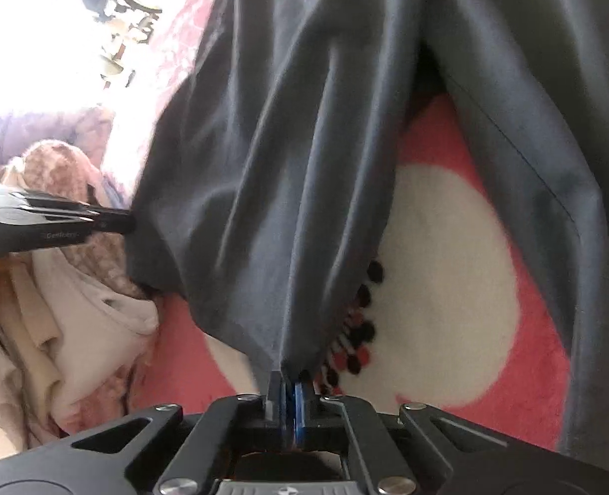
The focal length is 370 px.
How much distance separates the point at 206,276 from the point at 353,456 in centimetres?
19.4

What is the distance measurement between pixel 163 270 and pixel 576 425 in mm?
296

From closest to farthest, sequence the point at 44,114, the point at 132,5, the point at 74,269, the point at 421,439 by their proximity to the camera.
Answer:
the point at 421,439 → the point at 74,269 → the point at 44,114 → the point at 132,5

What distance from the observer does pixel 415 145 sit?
0.531 feet

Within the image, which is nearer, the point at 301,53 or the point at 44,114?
the point at 301,53

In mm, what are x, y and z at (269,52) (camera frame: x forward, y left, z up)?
(244, 24, 143)

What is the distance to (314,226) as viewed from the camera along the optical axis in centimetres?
16.0

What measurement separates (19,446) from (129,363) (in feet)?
0.53

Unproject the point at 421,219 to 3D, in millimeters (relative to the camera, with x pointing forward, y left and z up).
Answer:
(156, -51, 13)

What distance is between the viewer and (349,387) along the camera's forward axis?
17.1 cm

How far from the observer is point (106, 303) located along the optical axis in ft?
0.90

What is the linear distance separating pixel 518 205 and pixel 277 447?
0.380ft

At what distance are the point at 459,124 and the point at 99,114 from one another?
3.357 feet

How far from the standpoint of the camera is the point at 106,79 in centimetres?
170.7

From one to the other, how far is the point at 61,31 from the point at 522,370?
220.1 centimetres

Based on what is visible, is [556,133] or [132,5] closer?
[556,133]

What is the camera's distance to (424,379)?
145 millimetres

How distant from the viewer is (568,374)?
0.10 metres

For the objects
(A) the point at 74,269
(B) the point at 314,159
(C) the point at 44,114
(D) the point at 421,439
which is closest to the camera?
(D) the point at 421,439

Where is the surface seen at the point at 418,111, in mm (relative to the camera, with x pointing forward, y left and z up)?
(163, -54, 65)

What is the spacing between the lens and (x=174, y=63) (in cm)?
36.3

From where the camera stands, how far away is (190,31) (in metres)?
0.35

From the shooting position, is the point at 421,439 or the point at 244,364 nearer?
the point at 421,439
